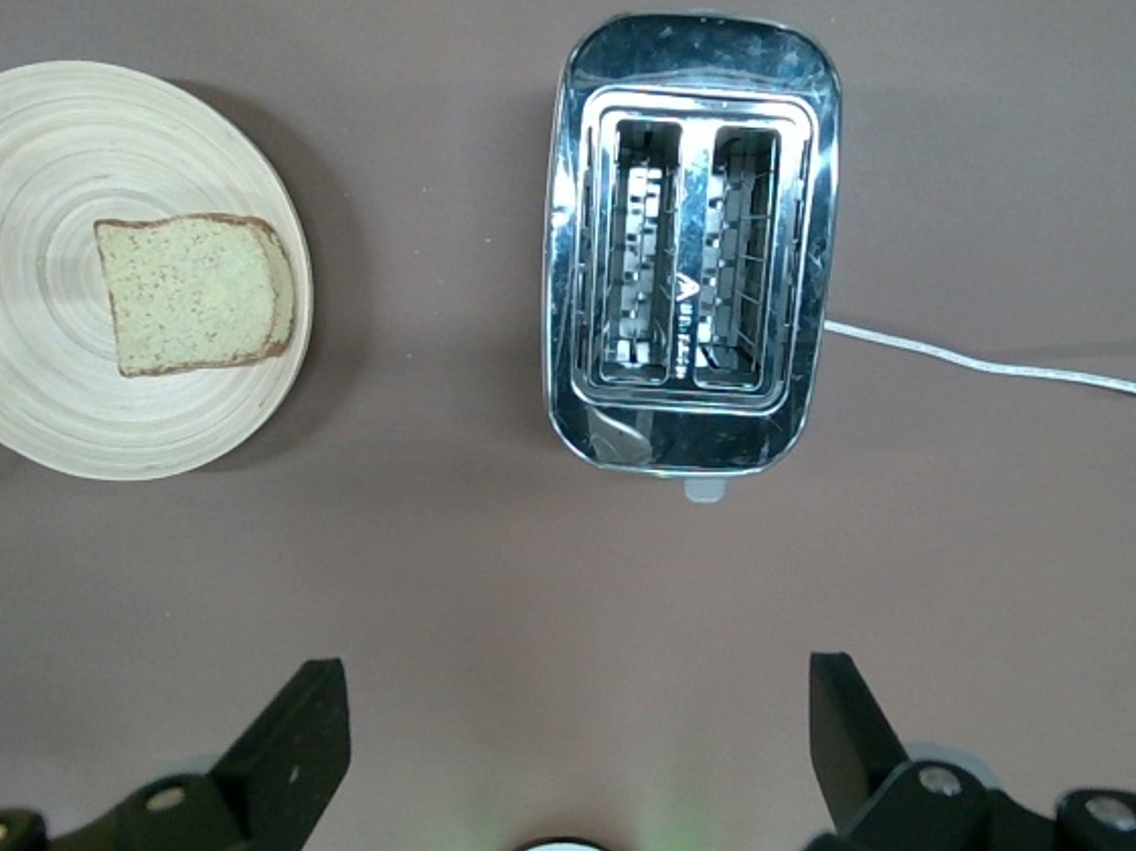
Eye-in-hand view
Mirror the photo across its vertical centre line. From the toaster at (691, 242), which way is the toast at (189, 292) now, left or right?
Right
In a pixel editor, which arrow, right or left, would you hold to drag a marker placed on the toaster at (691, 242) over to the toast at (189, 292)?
Left
